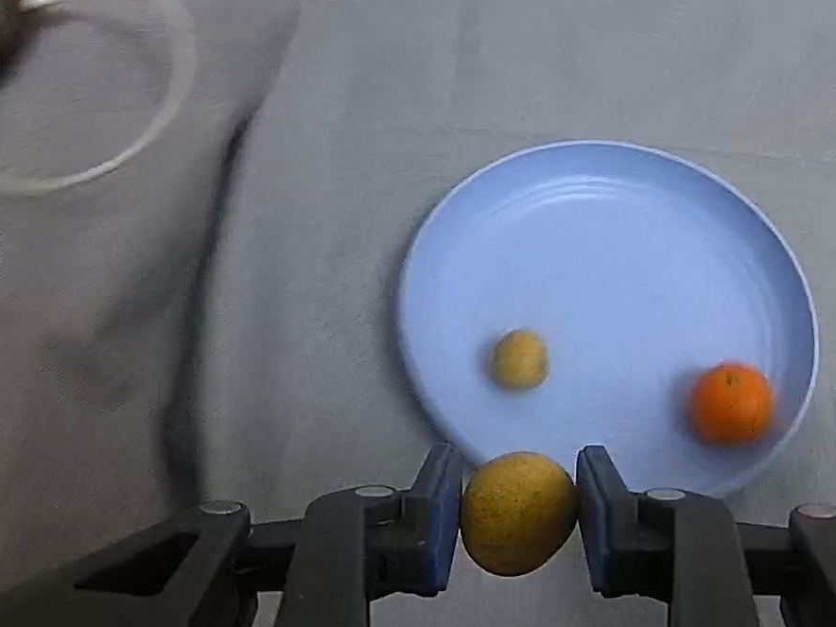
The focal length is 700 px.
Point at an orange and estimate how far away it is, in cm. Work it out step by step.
Location: (732, 403)
Opposite edges: (725, 446), (734, 362)
Size in the image = √((734 − 725)² + (446 − 362)²) = 84 px
Physical size ≈ 3.8 cm
Depth = focal length × physical size / size in the image = 700 × 3.8 / 84 = 31.7 cm
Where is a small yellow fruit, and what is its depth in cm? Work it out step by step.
Location: (520, 359)
Opposite edges: (518, 329), (518, 392)
Size in the image = 392 − 329 = 63 px
Physical size ≈ 2.8 cm
Depth = focal length × physical size / size in the image = 700 × 2.8 / 63 = 31.1 cm
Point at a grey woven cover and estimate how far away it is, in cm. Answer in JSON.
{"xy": [635, 40], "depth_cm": 46.0}
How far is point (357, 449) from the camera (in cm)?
29.6
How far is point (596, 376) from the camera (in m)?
0.322
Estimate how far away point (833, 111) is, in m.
0.440
